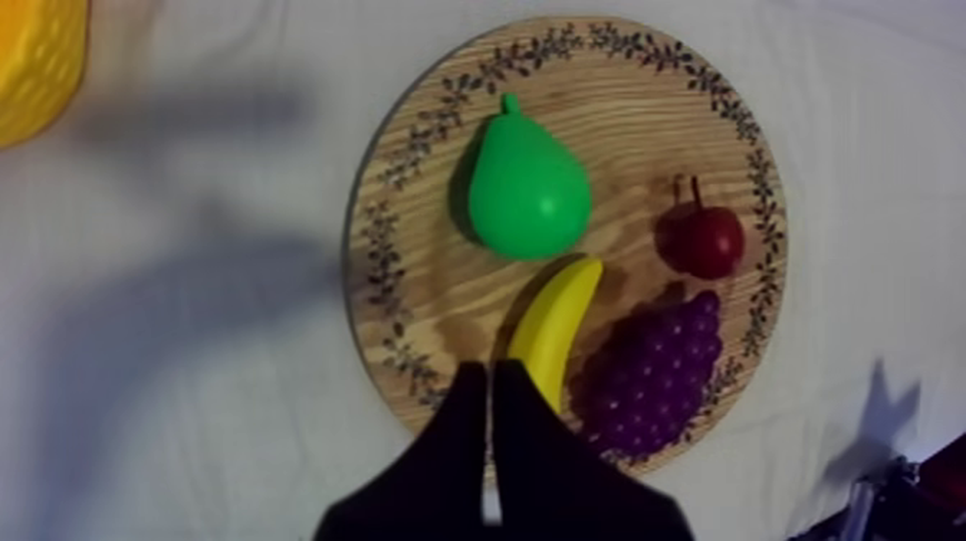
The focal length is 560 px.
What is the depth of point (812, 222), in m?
0.426
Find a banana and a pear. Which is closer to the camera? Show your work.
Banana: at (551, 330), depth ≈ 33.3 cm
Pear: at (528, 194), depth ≈ 30.0 cm
Depths: 30.0 < 33.3
Closer to the camera: pear
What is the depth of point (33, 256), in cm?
27.9
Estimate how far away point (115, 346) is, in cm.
30.2
